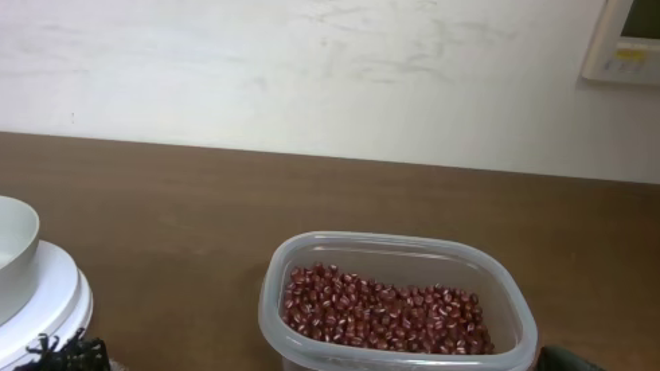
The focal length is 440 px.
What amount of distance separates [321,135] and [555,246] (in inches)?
12.81

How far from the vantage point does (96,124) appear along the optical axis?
61.3 cm

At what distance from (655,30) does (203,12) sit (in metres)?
0.556

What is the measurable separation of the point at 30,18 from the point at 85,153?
0.180m

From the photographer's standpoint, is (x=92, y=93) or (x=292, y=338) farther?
(x=92, y=93)

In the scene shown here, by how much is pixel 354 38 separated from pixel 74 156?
392 millimetres

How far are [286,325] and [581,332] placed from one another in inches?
10.27

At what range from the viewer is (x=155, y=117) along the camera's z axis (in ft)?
1.994

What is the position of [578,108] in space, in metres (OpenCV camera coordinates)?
(0.337, -0.105, 0.597)

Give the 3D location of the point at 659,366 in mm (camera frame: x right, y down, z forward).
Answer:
(250, 137, 325)

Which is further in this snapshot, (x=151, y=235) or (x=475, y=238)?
(x=475, y=238)

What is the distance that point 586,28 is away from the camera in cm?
55.2

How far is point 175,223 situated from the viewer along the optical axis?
445 mm

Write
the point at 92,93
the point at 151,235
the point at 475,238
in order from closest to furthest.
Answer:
1. the point at 151,235
2. the point at 475,238
3. the point at 92,93

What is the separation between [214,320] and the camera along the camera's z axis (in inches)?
12.99

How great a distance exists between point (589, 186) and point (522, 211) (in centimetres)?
16.2

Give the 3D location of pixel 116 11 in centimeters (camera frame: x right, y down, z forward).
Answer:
(-26.7, -21.7, 54.7)

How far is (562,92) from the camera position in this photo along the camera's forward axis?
587 mm

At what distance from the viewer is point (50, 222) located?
42.8cm

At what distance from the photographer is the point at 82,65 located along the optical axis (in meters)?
0.577

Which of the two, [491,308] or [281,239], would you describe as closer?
[491,308]

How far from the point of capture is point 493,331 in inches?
10.99

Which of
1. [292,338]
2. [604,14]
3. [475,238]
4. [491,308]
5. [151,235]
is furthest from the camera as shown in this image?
[604,14]
